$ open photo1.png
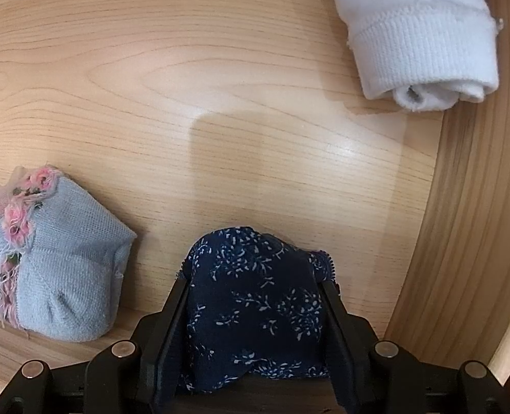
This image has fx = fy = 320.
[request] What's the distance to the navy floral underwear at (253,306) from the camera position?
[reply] 87 mm
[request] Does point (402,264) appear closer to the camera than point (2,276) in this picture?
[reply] no
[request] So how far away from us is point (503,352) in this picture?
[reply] 77 mm
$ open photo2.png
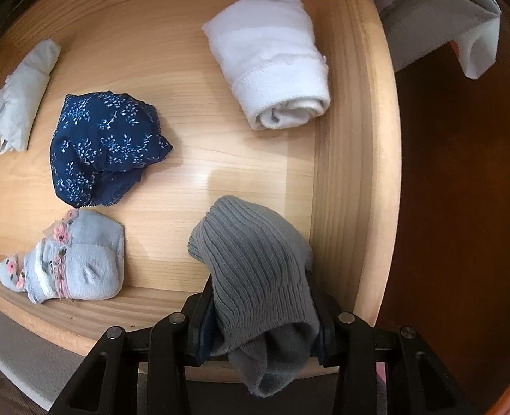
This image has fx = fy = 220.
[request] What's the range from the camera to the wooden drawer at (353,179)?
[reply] 108 mm
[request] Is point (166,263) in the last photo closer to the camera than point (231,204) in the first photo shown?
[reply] no
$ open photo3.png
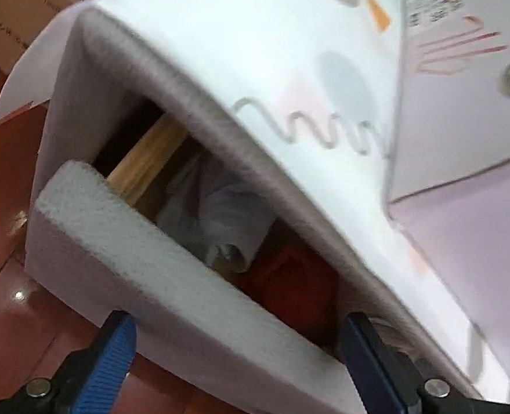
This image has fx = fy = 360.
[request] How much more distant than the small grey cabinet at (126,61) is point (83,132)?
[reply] 44 mm
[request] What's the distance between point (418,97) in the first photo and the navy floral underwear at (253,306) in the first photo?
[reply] 96 mm
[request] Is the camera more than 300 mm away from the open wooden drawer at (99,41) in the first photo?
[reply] no
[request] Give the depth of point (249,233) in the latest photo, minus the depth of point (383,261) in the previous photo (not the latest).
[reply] 106 mm
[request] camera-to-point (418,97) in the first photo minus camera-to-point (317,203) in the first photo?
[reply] -32 mm
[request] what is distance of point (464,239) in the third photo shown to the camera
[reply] 109 mm
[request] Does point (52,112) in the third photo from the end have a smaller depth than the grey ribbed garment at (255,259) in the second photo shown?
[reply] no
